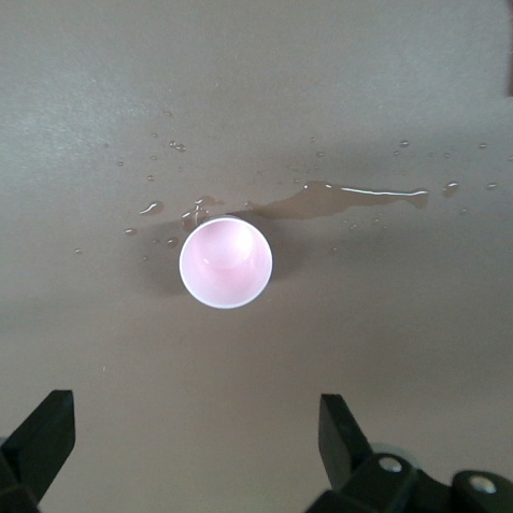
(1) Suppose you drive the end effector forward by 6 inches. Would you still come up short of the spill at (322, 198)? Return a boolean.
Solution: True
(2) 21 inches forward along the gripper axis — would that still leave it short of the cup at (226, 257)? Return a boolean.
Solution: False
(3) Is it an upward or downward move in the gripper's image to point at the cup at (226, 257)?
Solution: Up.
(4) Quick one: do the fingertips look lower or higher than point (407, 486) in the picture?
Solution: Higher.
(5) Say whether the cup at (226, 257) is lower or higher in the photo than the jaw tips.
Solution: Higher.
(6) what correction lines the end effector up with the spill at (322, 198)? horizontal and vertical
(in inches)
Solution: Right 4.3 inches, then up 4.0 inches.
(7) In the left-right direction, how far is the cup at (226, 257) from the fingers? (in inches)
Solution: Right 0.5 inches.
